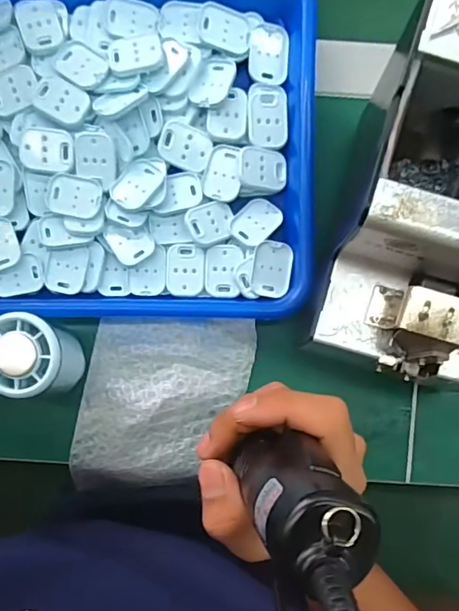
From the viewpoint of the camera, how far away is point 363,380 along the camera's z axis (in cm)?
39.6

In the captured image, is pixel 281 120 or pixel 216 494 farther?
pixel 281 120

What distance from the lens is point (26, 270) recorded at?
385mm

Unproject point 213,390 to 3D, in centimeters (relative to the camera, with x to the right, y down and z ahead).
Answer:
(-1.3, 7.0, 38.2)

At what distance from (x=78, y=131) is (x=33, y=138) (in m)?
0.032

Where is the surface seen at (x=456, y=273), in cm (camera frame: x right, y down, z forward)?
(13.9, -1.4, 32.2)

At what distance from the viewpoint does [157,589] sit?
0.274m

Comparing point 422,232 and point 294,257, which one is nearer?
point 422,232

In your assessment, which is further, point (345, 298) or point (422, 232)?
point (345, 298)

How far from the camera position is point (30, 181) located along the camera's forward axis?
0.394 meters

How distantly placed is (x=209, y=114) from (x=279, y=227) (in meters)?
0.094

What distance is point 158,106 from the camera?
408 millimetres

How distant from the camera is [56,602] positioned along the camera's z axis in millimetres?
245

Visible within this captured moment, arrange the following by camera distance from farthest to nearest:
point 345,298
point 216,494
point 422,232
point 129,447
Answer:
1. point 129,447
2. point 345,298
3. point 422,232
4. point 216,494

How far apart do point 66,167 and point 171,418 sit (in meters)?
0.198

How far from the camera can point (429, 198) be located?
0.267 metres

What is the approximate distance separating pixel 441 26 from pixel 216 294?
202mm

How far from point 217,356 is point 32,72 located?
0.791ft

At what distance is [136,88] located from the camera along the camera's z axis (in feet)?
1.330

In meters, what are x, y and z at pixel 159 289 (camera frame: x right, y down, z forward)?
(-0.054, -0.006, 0.393)

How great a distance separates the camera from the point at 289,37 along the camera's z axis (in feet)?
1.395

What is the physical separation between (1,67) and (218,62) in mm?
156

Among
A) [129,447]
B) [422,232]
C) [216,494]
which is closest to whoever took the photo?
[216,494]
